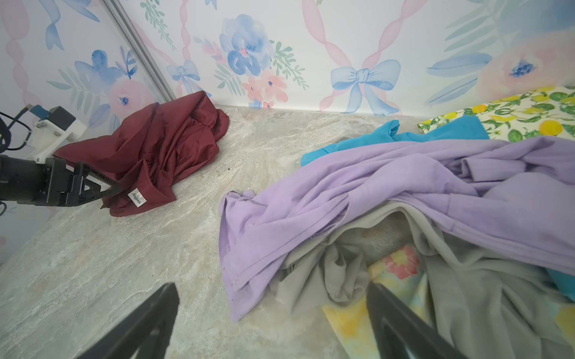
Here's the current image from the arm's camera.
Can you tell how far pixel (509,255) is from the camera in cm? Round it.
about 18 cm
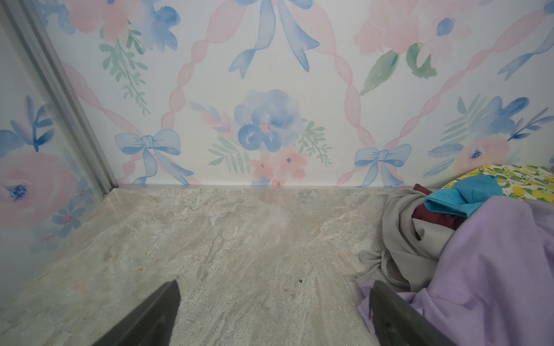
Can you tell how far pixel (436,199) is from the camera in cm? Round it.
about 31 cm
